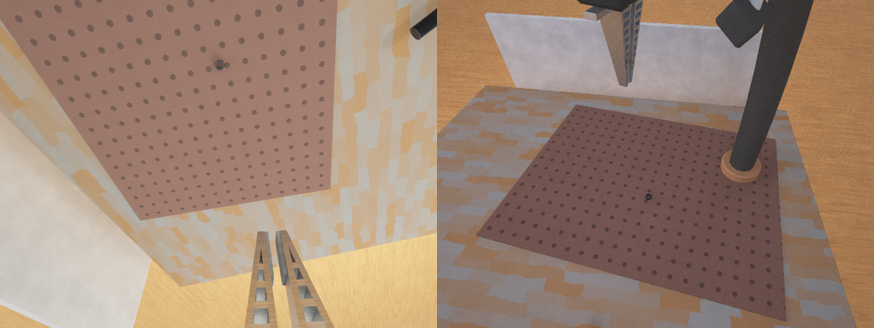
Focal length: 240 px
Need to know the nearer one: the nut seen at (218, 67) or the spot at pixel (80, 231). Answer: The nut seen at (218, 67)
Need to know the nearer one: the spot at pixel (413, 263) or the spot at pixel (271, 229). Answer: The spot at pixel (271, 229)
Need to know the nearer one: the spot at pixel (278, 281) or the spot at pixel (224, 219). Answer: The spot at pixel (224, 219)
Need to know the nearer one: the spot at pixel (160, 68) or the spot at pixel (424, 254). Answer: The spot at pixel (160, 68)
If you measured straight from the spot at pixel (160, 68) to the nut seen at (218, 67) with a ruler, what would you get? Answer: 8.5cm
